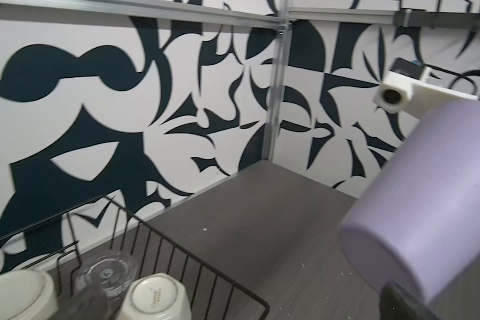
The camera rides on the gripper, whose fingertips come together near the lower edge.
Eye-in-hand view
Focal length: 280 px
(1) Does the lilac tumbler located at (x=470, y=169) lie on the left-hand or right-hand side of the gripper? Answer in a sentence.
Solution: With respect to the fingers, the lilac tumbler located at (x=470, y=169) is located on the right.
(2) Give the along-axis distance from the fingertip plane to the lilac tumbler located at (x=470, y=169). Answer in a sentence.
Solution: In the gripper's forward direction, the gap from the tips to the lilac tumbler located at (x=470, y=169) measures 82 millimeters.
